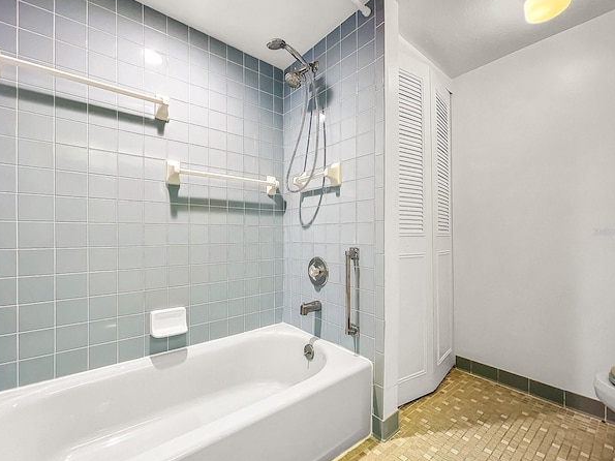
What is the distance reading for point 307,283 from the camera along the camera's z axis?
6.19ft

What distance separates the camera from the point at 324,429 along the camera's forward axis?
4.04 ft

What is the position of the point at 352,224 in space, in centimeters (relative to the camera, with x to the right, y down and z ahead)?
(26, -3, 160)

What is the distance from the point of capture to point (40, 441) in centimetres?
113

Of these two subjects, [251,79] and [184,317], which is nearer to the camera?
[184,317]

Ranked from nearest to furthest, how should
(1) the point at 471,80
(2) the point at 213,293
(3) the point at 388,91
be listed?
(3) the point at 388,91
(2) the point at 213,293
(1) the point at 471,80

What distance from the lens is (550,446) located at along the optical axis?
142 cm

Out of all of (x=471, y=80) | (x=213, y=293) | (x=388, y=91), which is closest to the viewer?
(x=388, y=91)

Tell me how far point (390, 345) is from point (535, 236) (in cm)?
132

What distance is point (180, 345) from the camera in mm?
1602

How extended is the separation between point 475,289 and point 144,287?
2.31 metres

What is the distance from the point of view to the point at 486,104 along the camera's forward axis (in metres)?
2.14

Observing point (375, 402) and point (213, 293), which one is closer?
point (375, 402)

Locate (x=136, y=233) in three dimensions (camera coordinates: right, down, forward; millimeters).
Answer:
(-914, 14, 1462)

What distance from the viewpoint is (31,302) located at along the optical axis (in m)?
1.20

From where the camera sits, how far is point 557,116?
1817 mm

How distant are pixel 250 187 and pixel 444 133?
61.3 inches

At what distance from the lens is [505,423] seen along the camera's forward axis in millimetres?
1589

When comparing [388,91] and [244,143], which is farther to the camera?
[244,143]

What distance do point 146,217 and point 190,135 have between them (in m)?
0.55

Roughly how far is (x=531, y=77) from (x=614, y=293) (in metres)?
1.45

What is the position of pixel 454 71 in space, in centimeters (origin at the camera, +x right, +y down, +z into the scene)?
(117, -127, 225)

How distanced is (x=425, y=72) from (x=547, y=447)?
2.25 meters
